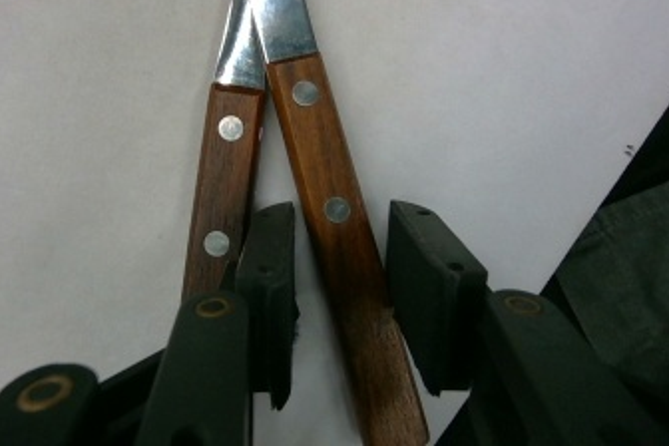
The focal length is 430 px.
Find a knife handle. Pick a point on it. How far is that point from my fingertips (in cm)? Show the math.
Where the fingertips would meet: at (345, 232), depth ≈ 11.2 cm
Knife handle: at (393, 423), depth ≈ 10.1 cm
Ahead = object depth − fingertip depth = 10.1 − 11.2 = -1.1 cm
Right of the fingertips ≈ 1.0 cm
Down from the fingertips ≈ 4.4 cm
Distance = √(ahead² + right² + down²) = √((-1.1)² + 1.0² + 4.4²) = 4.6 cm
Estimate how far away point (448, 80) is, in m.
0.113
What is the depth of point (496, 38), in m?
0.113
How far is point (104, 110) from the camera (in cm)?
10.8
